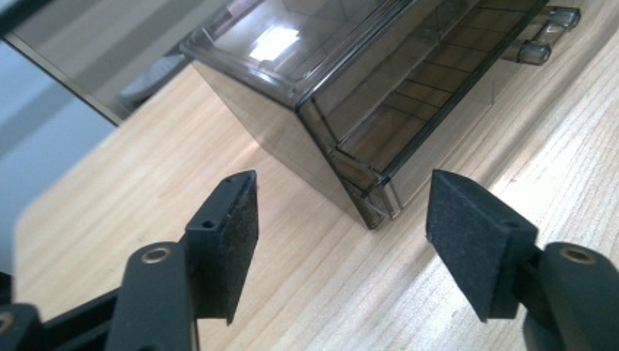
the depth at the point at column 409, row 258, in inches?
Its depth is about 6.7 inches.

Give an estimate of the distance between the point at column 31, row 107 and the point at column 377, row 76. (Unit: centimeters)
The distance is about 130.4 centimeters.

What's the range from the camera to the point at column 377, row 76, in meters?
Its depth is about 0.131 meters.

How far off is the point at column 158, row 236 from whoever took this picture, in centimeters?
Its depth is about 26.0 centimeters.

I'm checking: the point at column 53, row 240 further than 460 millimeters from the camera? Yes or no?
no

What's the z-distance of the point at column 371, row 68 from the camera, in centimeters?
It's 12.7 centimeters away.

